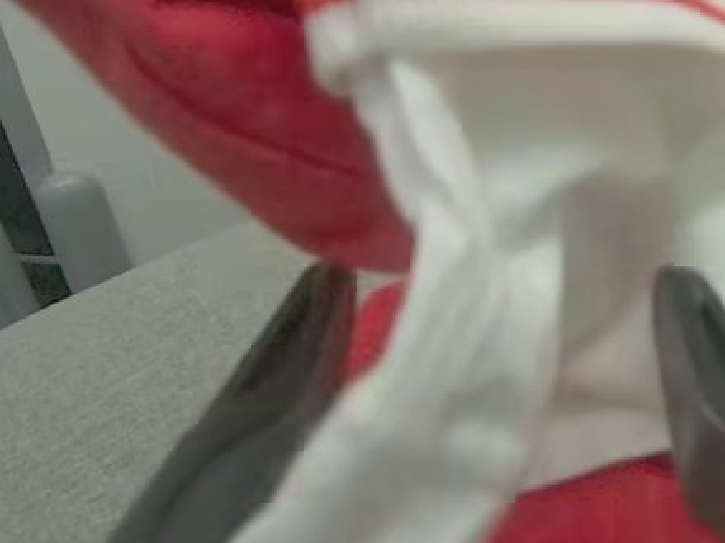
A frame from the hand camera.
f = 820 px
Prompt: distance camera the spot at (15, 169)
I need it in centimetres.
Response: 52.3 centimetres

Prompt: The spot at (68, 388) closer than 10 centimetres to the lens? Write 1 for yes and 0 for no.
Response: 0

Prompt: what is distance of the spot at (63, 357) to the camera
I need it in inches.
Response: 10.1 inches

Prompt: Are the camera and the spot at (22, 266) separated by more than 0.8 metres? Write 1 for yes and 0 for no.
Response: 0

